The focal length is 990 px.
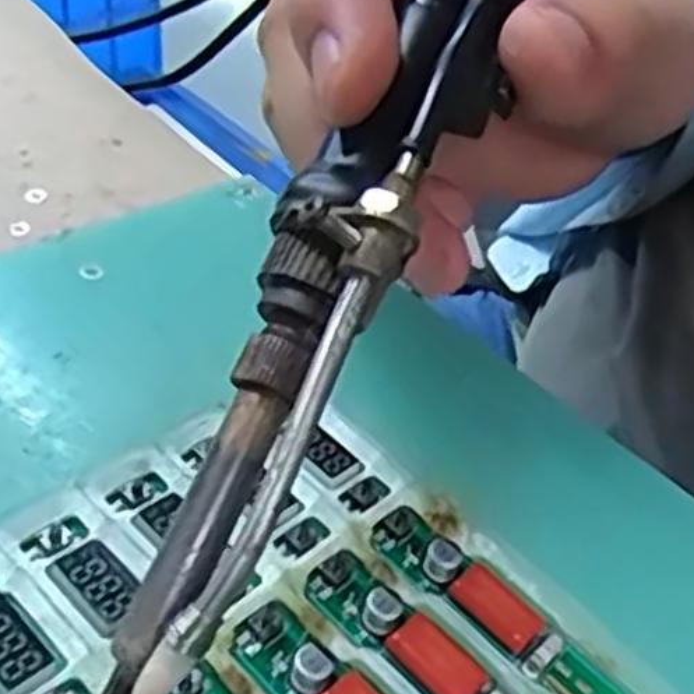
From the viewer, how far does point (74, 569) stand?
0.548ft

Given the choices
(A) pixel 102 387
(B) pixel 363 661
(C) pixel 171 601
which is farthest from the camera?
(A) pixel 102 387

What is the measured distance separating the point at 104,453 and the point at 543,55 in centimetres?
10.6

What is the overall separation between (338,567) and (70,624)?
0.152 ft

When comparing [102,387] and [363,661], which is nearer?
[363,661]

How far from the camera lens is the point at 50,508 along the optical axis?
0.18 m

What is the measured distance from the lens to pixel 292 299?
0.15 meters

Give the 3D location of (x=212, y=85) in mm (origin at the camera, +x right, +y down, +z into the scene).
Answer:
(-166, -325, 1213)

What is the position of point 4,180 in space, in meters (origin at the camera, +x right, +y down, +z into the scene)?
(-0.099, -0.048, 0.287)

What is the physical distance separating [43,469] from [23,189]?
13.0 centimetres

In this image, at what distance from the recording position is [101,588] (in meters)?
0.17

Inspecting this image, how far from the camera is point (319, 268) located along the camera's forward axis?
151mm

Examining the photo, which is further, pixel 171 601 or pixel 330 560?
pixel 330 560

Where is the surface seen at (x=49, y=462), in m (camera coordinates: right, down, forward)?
(-0.053, 0.020, 0.182)

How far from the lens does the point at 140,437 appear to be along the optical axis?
0.19 metres

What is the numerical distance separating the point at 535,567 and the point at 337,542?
37 mm

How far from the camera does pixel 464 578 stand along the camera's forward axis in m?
0.18

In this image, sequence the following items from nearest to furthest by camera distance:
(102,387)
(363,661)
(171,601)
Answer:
1. (171,601)
2. (363,661)
3. (102,387)

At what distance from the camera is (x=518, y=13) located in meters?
0.16

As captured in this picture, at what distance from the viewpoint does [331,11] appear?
15.4 centimetres
